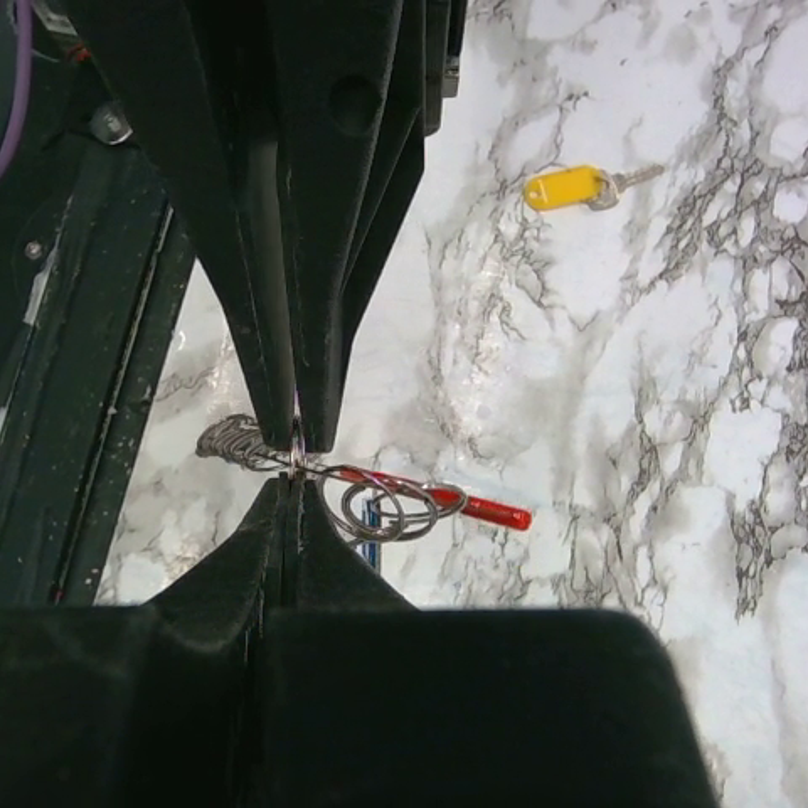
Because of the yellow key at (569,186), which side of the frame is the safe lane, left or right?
left
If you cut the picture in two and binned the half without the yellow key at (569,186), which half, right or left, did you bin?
left
